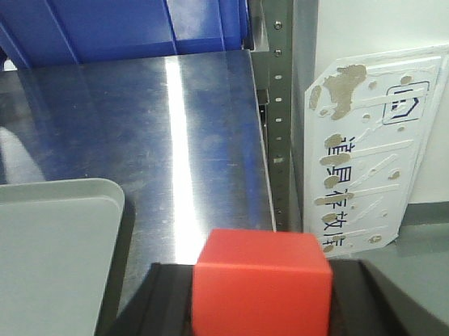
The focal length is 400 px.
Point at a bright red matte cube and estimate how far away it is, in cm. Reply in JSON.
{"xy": [262, 294], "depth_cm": 9.6}
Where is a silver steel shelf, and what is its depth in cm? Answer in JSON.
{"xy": [278, 96], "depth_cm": 75.0}
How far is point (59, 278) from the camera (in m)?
0.312
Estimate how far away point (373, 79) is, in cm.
84.8
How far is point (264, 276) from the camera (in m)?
0.095
